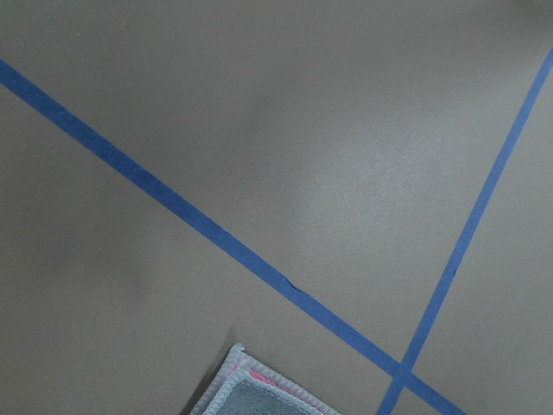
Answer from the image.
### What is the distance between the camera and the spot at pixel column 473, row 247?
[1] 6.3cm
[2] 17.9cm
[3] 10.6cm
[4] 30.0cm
4

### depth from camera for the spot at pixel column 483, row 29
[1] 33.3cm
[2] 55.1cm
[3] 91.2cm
1

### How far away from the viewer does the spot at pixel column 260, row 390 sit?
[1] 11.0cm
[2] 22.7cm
2

